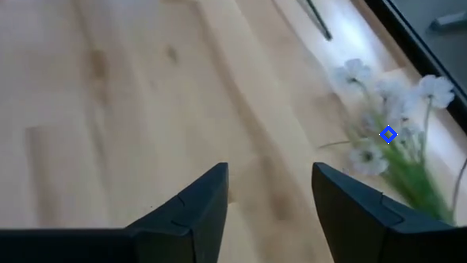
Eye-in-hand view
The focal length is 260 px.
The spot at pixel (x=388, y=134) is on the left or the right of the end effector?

Right

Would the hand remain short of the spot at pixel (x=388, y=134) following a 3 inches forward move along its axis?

Yes

